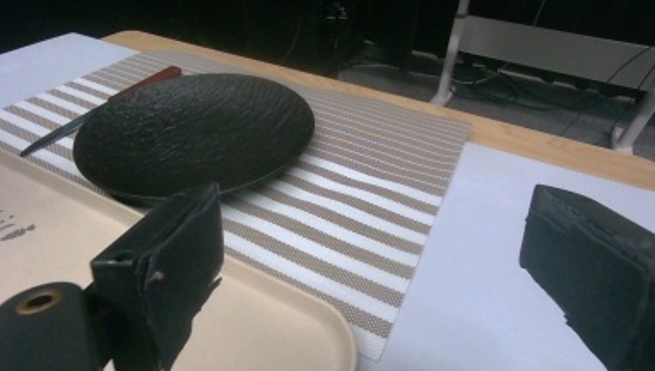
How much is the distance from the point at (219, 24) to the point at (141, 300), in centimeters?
Roughly 164.1 cm
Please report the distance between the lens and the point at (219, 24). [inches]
Roughly 59.2 in
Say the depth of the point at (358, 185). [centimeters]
Roughly 31.5 cm
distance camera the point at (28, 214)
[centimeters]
Roughly 27.6 cm
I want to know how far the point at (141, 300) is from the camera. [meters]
Roughly 0.062 m
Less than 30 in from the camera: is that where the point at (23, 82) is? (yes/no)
Yes
